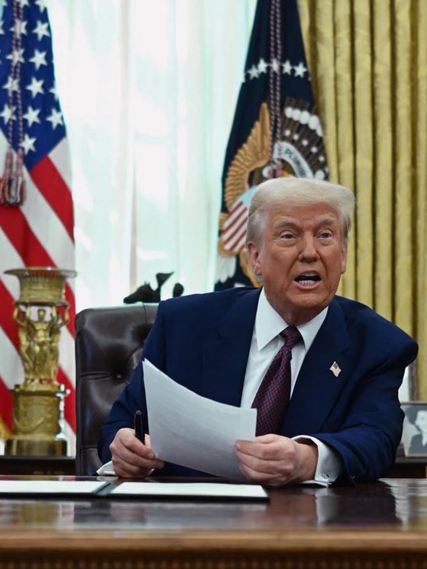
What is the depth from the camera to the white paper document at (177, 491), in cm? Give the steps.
Edge pixels: (111, 489), (266, 492)
Physical size parallel to the image plane ≈ 23.6 cm
Size in the image = √((266 - 111)² + (492 - 489)²) = 155 px
Focal length ≈ 1030 px
Depth = focal length × physical size / size in the image = 1030 × 23.6 / 155 = 156.8 cm
